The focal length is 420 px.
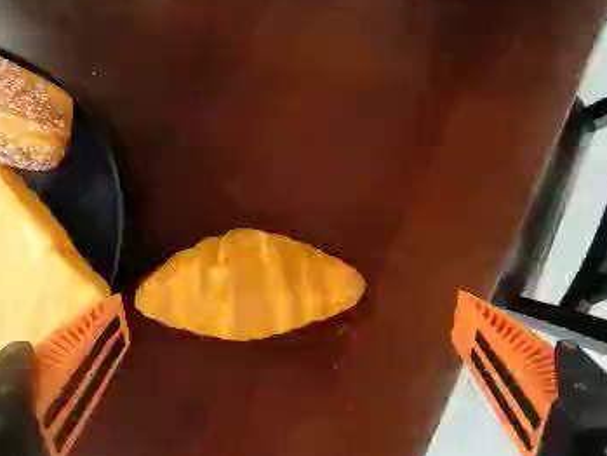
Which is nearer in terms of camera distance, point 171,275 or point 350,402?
point 171,275

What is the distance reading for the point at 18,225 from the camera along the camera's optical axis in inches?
9.49

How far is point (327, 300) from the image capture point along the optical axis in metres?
0.257

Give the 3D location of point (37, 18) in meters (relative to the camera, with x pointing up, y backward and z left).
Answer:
(0.154, -0.292, 0.195)

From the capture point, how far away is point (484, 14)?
0.299 meters

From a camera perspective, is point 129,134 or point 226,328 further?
point 129,134

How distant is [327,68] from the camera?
294 millimetres

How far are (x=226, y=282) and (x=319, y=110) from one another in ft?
0.451

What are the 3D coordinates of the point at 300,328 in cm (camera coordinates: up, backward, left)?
(-6.7, -28.2, 0.3)

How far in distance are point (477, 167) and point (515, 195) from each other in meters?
0.032

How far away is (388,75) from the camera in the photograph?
0.967 feet

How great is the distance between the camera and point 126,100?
0.290 metres

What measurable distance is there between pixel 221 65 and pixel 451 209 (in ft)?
0.627

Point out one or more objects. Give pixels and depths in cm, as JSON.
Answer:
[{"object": "counter", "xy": [289, 100], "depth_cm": 29.2}, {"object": "black plate", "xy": [94, 202], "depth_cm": 27.6}, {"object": "croissant", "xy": [253, 286], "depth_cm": 24.3}]

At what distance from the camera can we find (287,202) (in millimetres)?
288

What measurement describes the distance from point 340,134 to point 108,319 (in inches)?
7.61

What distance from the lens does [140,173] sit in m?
0.287

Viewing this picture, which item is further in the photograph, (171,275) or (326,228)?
(326,228)
